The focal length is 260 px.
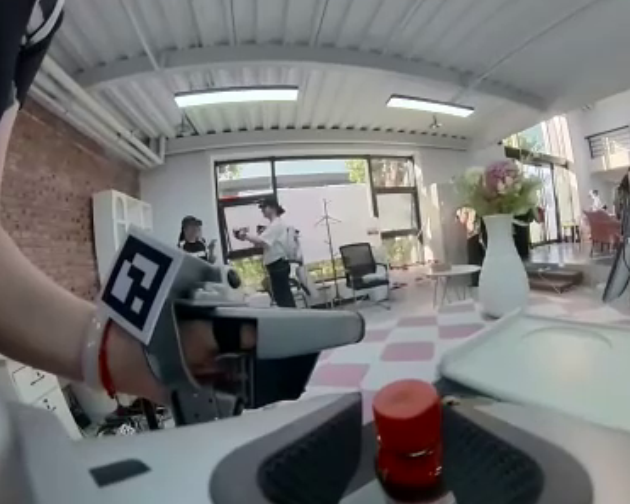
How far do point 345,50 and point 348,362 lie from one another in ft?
9.410

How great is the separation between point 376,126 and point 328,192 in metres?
1.399

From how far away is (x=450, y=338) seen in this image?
0.367 m

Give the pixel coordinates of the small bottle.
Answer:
[413, 470]

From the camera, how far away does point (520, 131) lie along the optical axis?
10.168 ft

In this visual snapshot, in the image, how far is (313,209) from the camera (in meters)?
4.415

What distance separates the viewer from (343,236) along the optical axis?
4.429 meters

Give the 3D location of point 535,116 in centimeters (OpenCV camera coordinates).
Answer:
(321.4, -224.4, 272.7)

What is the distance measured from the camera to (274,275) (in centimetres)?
288.6

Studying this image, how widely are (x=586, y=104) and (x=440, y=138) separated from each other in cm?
259.6

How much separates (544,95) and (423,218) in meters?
2.906

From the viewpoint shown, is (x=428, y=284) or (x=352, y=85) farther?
(x=428, y=284)

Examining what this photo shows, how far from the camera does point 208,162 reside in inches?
163.29

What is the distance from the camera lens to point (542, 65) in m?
1.826

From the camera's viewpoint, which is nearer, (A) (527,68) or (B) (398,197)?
(A) (527,68)

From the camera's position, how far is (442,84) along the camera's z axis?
240.2cm

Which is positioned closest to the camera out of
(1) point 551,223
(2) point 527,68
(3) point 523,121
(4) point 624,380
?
(4) point 624,380

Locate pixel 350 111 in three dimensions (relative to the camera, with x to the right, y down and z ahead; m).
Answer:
(0.429, -2.095, 3.573)
